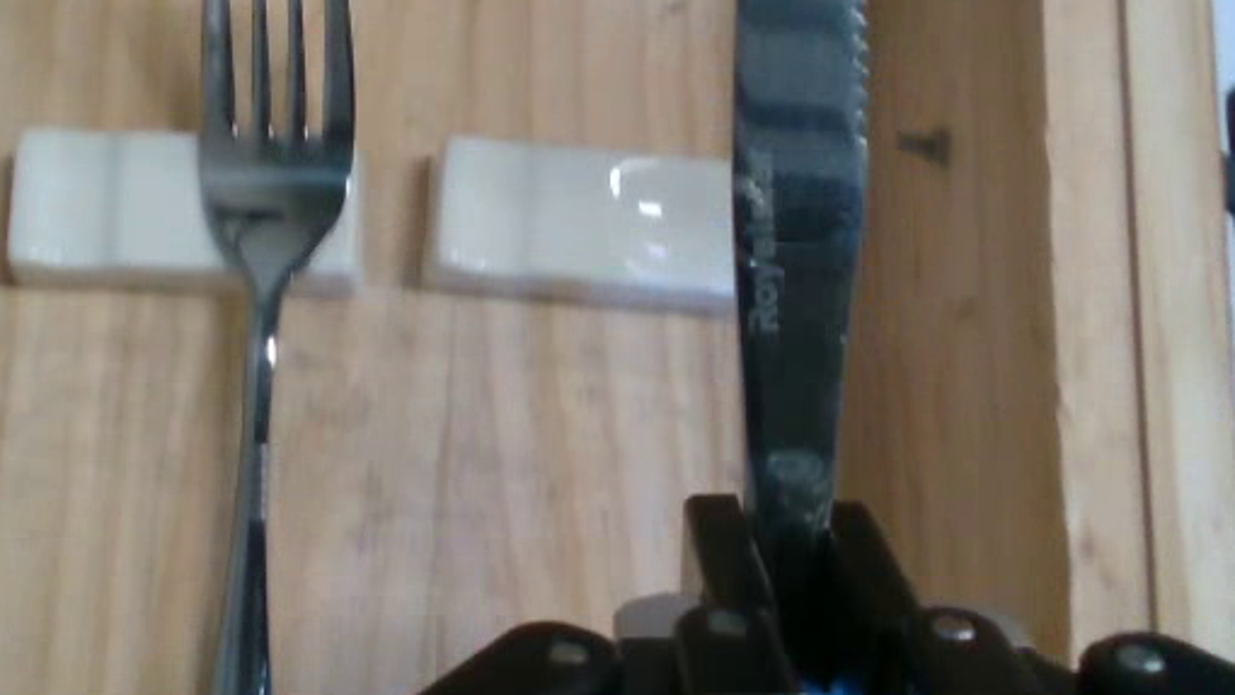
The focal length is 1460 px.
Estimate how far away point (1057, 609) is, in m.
0.251
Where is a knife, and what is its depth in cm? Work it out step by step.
Position in the image: (797, 223)
Opposite edges: (734, 196), (863, 196)
Size in pixels = 863 - 734 = 129 px
Actual size ≈ 1.4 cm
Depth = focal length · actual size / size in pixels = 1460 · 1.4 / 129 = 15.8 cm
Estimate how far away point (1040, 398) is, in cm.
26.2
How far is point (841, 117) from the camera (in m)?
0.161
